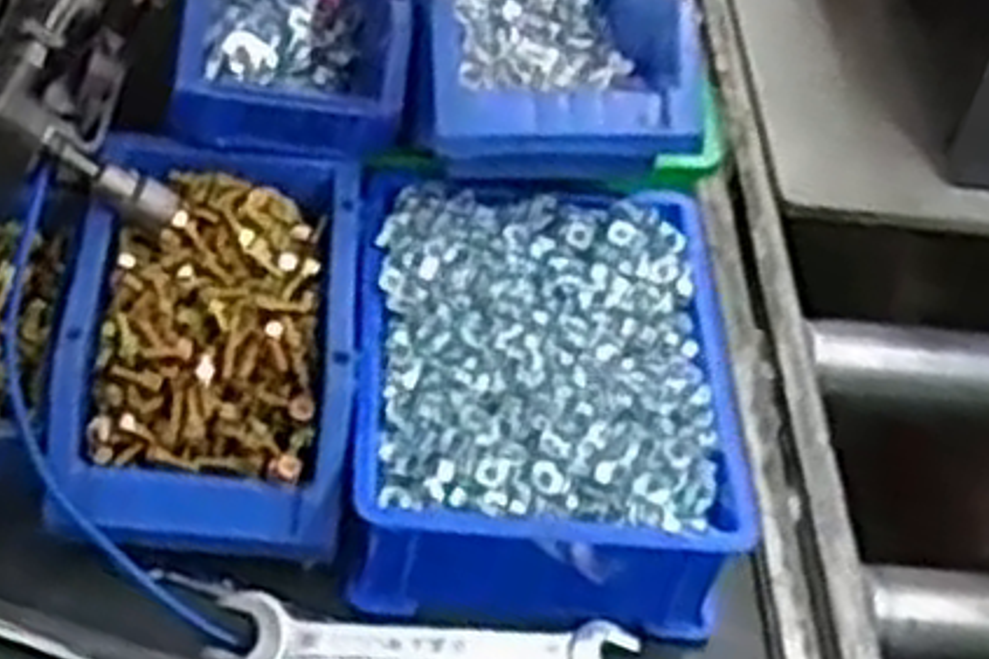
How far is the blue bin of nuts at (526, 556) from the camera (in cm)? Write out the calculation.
Edges: (653, 190), (653, 639)
Physical size ≈ 18.7 cm
Apparent size = 639 − 190 = 449 px
Focal length ≈ 1580 px
Depth = focal length × physical size / apparent size = 1580 × 18.7 / 449 = 65.8 cm
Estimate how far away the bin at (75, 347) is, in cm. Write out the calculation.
Edges: (200, 149), (200, 554)
Physical size ≈ 16.8 cm
Apparent size = 554 − 149 = 405 px
Depth = focal length × physical size / apparent size = 1580 × 16.8 / 405 = 65.5 cm
